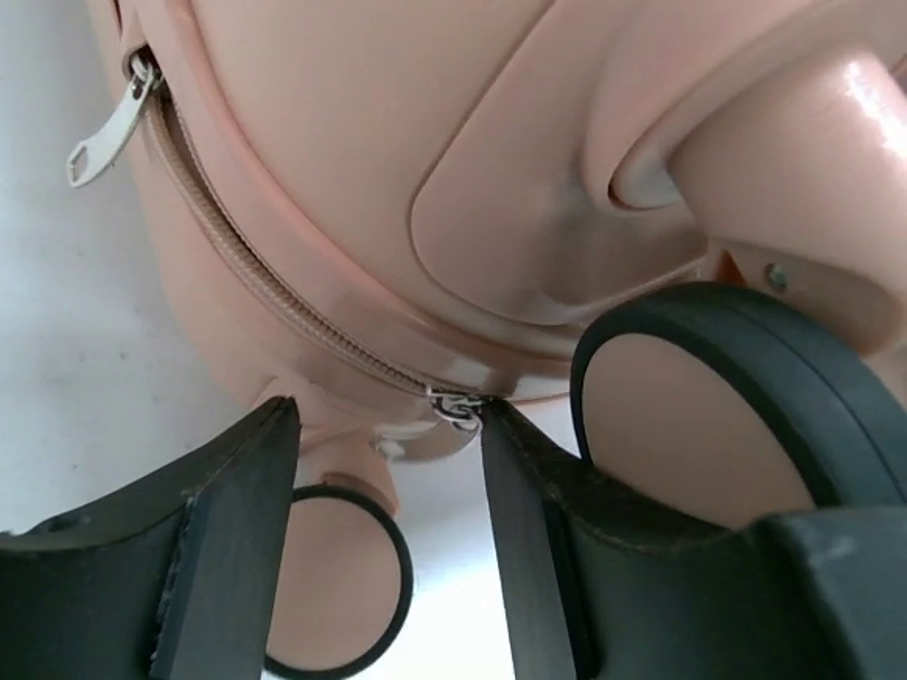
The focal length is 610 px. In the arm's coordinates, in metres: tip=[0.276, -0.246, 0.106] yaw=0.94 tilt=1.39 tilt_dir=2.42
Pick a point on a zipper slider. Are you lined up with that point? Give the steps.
Zipper slider: at (456, 410)
Going straight down, the gripper lands at: (389, 409)
Offset right in the image ≈ 0.013 m
Offset up in the image ≈ -0.002 m
Image right, in the arm's axes = (cos(yaw), sin(yaw)) = (cos(0.94), sin(0.94)) = (0.590, 0.808)
Image up, in the arm's axes = (-sin(yaw), cos(yaw)) = (-0.808, 0.590)
Move = offset right × image right + offset up × image up = 0.013 × (0.590, 0.808) + (-0.002) × (-0.808, 0.590) = (0.009, 0.009) m
New position = tip + move = (0.276, -0.246) + (0.009, 0.009) = (0.285, -0.237) m
Distance to move = √(0.009² + 0.009²) = 0.013 m
Lined up (within 0.02 m)? 0.013 < 0.02, so yes
